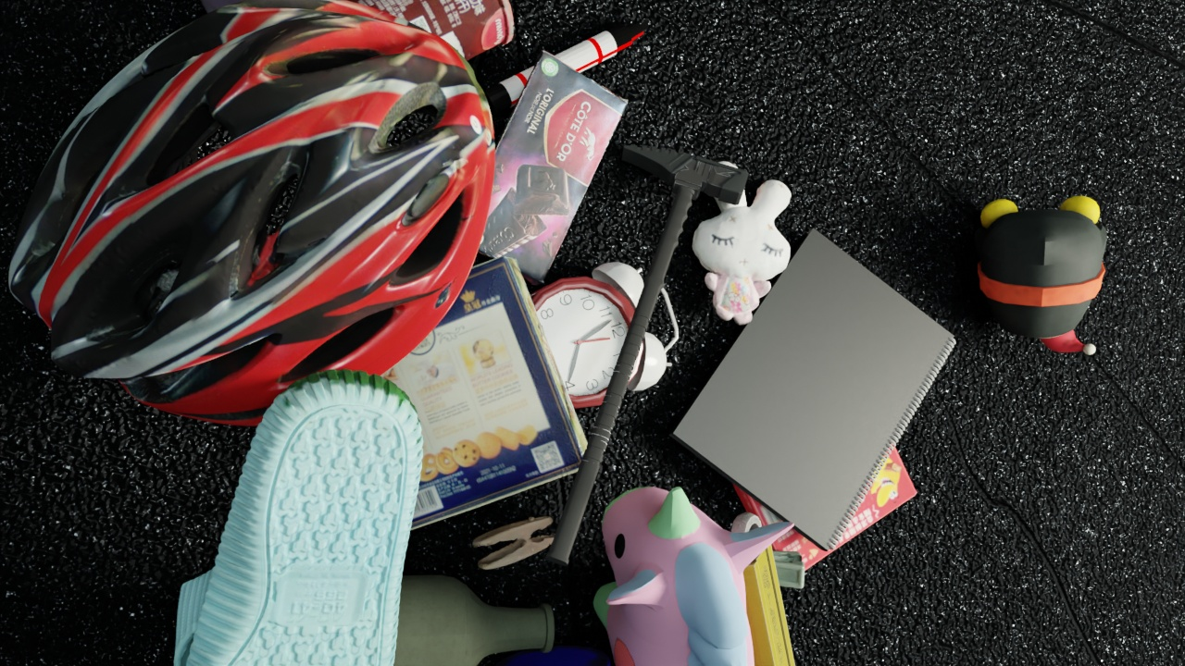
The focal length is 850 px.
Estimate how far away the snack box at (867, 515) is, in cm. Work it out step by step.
Edges: (745, 509), (908, 472)
True size ≈ 13.2 cm
Size in pixels = √((908 - 745)² + (509 - 472)²) = 167 px
Distance = focal length · true size / size in pixels = 850 · 13.2 / 167 = 67.2 cm
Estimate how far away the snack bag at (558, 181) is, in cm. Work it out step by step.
Edges: (580, 73), (494, 258)
True size ≈ 14.7 cm
Size in pixels = √((580 - 494)² + (258 - 73)²) = 204 px
Distance = focal length · true size / size in pixels = 850 · 14.7 / 204 = 61.2 cm
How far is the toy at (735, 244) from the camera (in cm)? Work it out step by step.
Edges: (789, 188), (713, 304)
True size ≈ 10.7 cm
Size in pixels = √((789 - 713)² + (304 - 188)²) = 139 px
Distance = focal length · true size / size in pixels = 850 · 10.7 / 139 = 65.4 cm
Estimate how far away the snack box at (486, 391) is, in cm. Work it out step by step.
Edges: (479, 264), (556, 479)
True size ≈ 15.0 cm
Size in pixels = √((556 - 479)² + (479 - 264)²) = 228 px
Distance = focal length · true size / size in pixels = 850 · 15.0 / 228 = 55.9 cm
